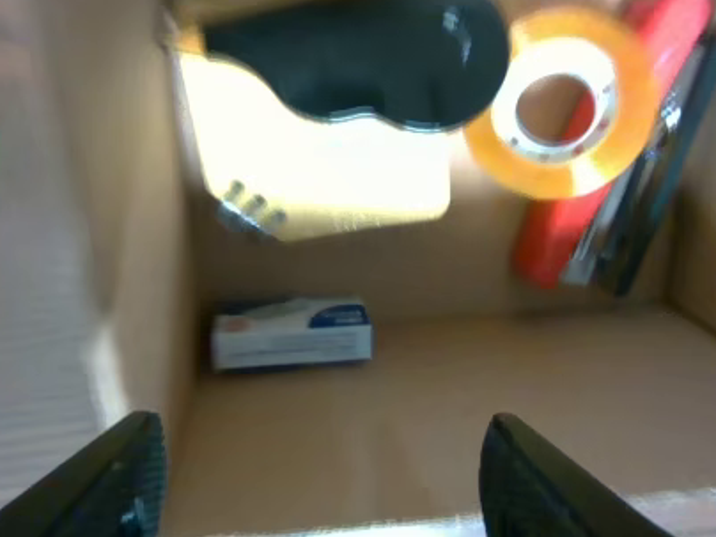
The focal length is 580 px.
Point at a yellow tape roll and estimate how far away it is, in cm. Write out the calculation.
Location: (571, 41)
Endpoints: (528, 195), (609, 18)
Size in the image = √((609 - 528)² + (195 - 18)²) = 195 px
Real size ≈ 5.5 cm
Distance from the camera = focal length · real size / size in the image = 580 · 5.5 / 195 = 16.4 cm
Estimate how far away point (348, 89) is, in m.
0.164
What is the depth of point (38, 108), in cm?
19.1
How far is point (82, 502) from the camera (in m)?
0.066
